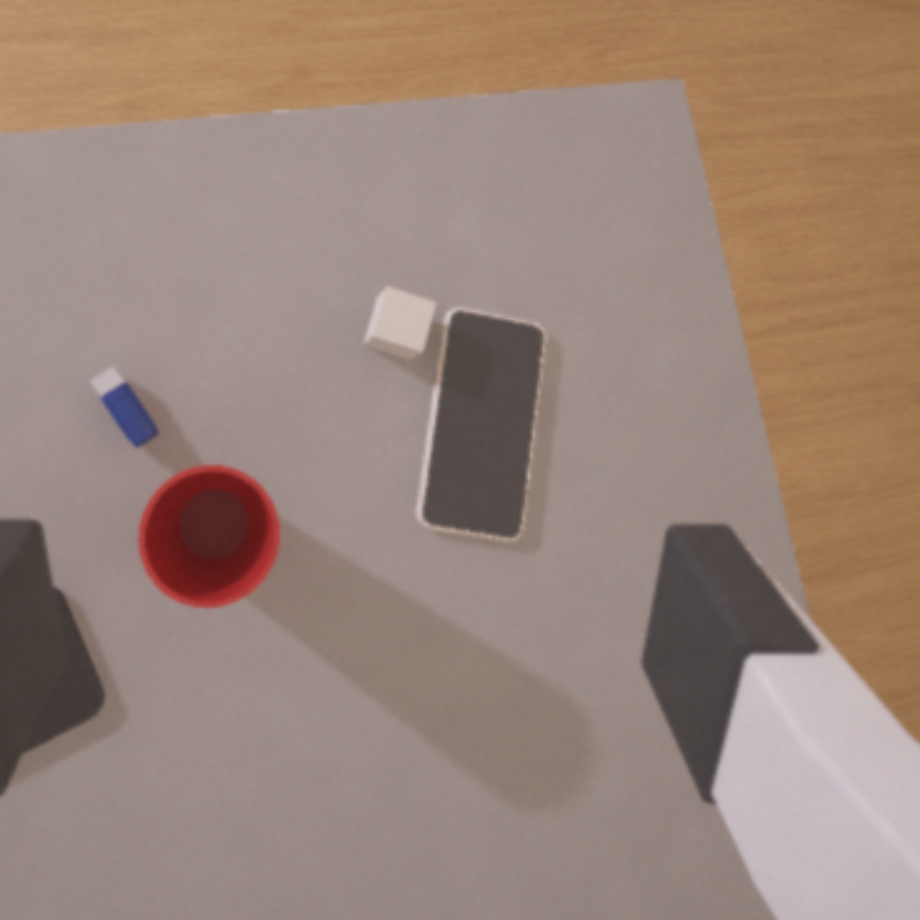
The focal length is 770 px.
(1) Is the phone @ column 481, row 426 rightward of where the gripper currently is? True or false?
Solution: true
(2) how far r the fingers from the cup
(Unit: cm)
Solution: around 37.4 cm
(3) Need the left-right offset of the plug wrt the fingertips. (Unit: cm)
Solution: 13.2 cm left
(4) does the gripper need to shift left to line up with the cube
True or false?
Solution: false
(5) Where does the point at column 293, row 881 sit, left or right, with respect to the gripper?
Solution: left
(6) I want to know the distance between the gripper fingertips and the point at column 56, row 171. (Unit: cm)
Solution: around 44.6 cm
(7) What distance lies between the point at column 323, row 441 and the tips of the gripper (cm)?
Solution: around 38.0 cm
